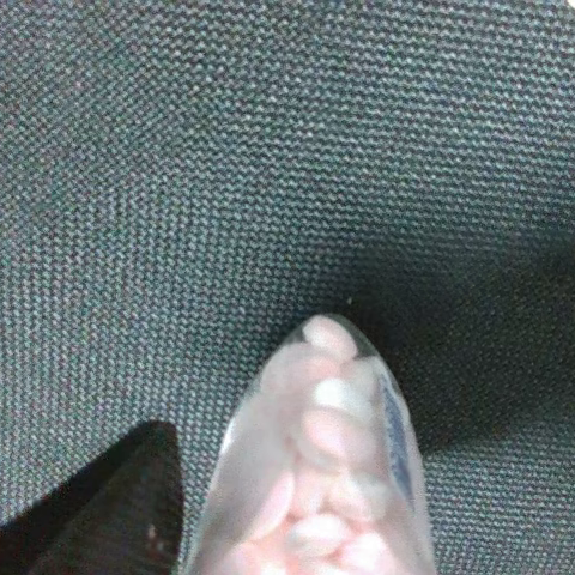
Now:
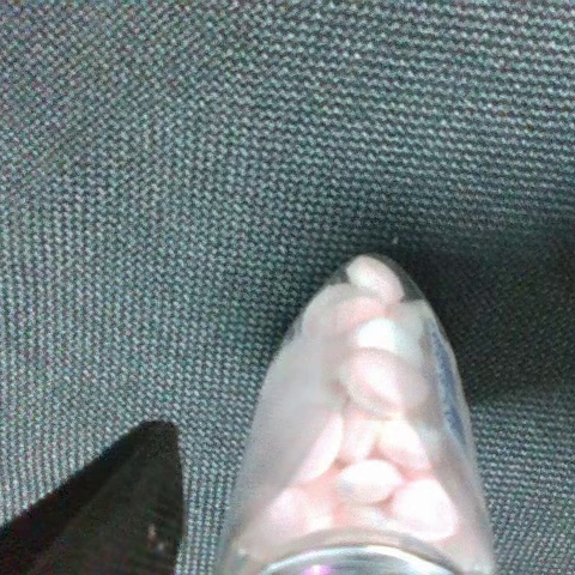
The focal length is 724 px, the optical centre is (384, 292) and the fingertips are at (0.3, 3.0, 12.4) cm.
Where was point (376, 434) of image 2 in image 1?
[326, 489]
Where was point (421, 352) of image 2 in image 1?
[370, 408]
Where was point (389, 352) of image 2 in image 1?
[339, 410]
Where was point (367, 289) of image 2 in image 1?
[321, 348]
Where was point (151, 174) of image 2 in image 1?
[116, 242]
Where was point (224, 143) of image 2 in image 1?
[186, 213]
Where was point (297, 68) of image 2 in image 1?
[254, 146]
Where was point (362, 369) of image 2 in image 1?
[312, 427]
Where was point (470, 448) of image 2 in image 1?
[417, 499]
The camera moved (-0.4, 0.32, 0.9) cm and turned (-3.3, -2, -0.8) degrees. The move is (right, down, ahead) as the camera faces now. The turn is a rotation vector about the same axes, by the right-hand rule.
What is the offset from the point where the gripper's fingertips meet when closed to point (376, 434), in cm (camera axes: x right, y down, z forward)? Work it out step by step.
Match in image 1: (326, 489)
Lens distortion: small
Without the rotation = (326, 489) rotated by (3.3, 2, 0.8) degrees = (350, 444)
Shift in x = 350 - 376 = -26 px
Pixels from centre = 350 - 384 = -34 px
Depth = (focal length * move right - pixels from centre * move ahead) / shift = (724 * (-0.4) - (-34) * 0.9) / (-26) = (-289.6 - (-30.6)) / (-26) = -259 / (-26) = 10.0 cm
Right of the camera = (x - centre x) * depth / focal length = (376 - 384) * 10.0 / 724 = -0.1 cm
Down from the camera = (y - centre y) * depth / focal length = (434 - 292) * 10.0 / 724 = 2.0 cm
From the fingertips = (right, down, depth) - fingertips = (-0.1, 2.0, 10.0) - (0.3, 3.0, 12.4) = (-0.4, -1.0, -2.4) cm
Between the fingers? no
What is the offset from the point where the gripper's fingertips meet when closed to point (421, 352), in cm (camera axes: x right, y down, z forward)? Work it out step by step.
Match in image 1: (370, 408)
Lens distortion: small
Without the rotation = (370, 408) rotated by (3.3, 2, 0.8) degrees = (394, 366)
Shift in x = 394 - 421 = -27 px
Pixels from centre = 394 - 384 = 10 px
Depth = (focal length * move right - pixels from centre * move ahead) / shift = (724 * (-0.4) - 10 * 0.9) / (-27) = (-289.6 - 9) / (-27) = -298.6 / (-27) = 11.1 cm
Right of the camera = (x - centre x) * depth / focal length = (421 - 384) * 11.1 / 724 = 0.6 cm
Down from the camera = (y - centre y) * depth / focal length = (352 - 292) * 11.1 / 724 = 0.9 cm
From the fingertips = (right, down, depth) - fingertips = (0.6, 0.9, 11.1) - (0.3, 3.0, 12.4) = (0.3, -2.1, -1.3) cm
Between the fingers? no
